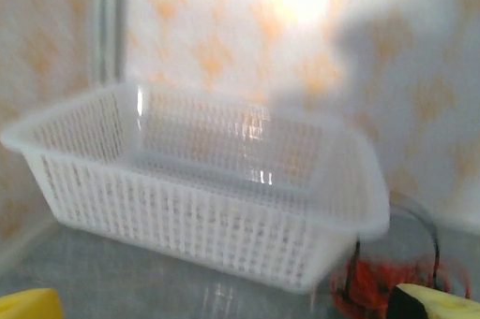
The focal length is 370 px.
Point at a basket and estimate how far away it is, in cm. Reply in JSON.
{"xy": [203, 192], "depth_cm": 28.3}
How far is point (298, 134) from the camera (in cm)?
49.9
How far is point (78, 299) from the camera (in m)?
0.307
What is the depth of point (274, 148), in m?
0.510
